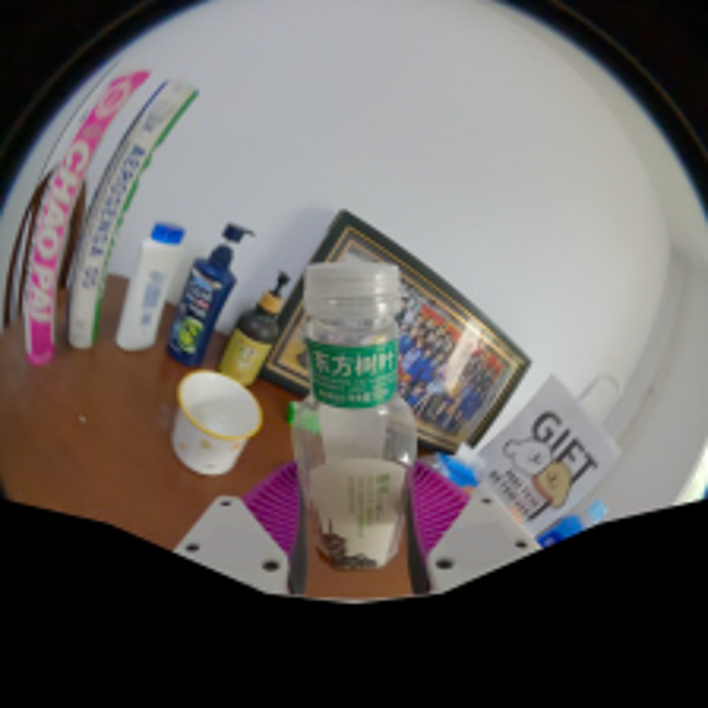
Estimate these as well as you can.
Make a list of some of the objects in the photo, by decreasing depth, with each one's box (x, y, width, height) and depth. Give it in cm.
framed group photo: [262, 212, 269, 240], 60.3 cm
blue plastic object: [439, 452, 38, 35], 48.6 cm
white gift bag: [477, 376, 143, 158], 47.7 cm
dark blue pump bottle: [168, 224, 85, 143], 34.2 cm
white paper cup: [171, 370, 91, 104], 31.3 cm
white bottle: [117, 224, 66, 127], 31.3 cm

